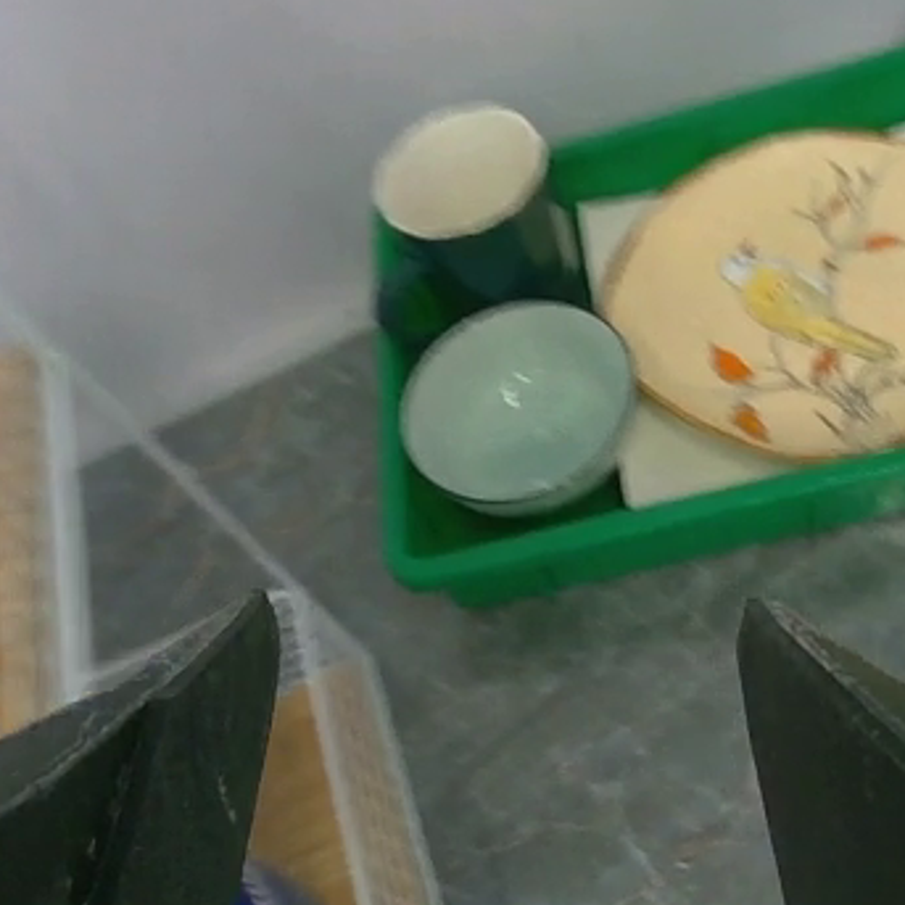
Horizontal move in the image needed to bring the pale green bowl at (518, 402) to the bird: right.
For the dark cup versus the pale green bowl at (518, 402) in the camera frame, the vertical direction is up.
The horizontal direction the dark cup must move in the image to reach the bird is right.
